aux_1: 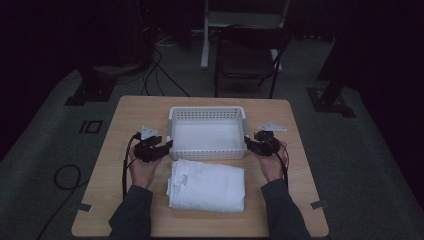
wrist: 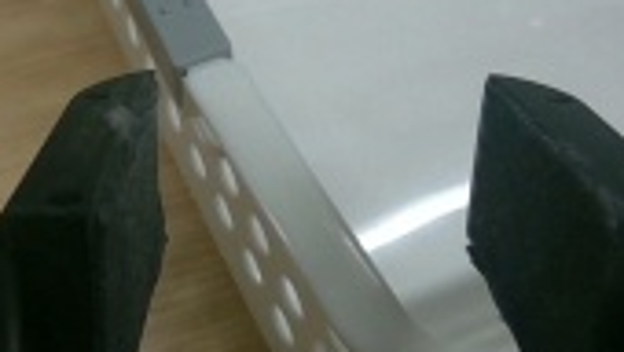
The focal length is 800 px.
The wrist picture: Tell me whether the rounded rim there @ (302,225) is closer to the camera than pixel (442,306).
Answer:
Yes.
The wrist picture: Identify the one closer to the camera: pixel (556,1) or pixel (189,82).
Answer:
Pixel (189,82).
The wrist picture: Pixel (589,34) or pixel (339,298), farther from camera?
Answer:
Pixel (589,34).
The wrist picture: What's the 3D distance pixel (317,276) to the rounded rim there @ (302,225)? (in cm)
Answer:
0.9 cm.
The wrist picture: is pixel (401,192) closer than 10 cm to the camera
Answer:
No.
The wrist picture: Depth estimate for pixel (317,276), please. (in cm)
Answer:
10.5 cm.
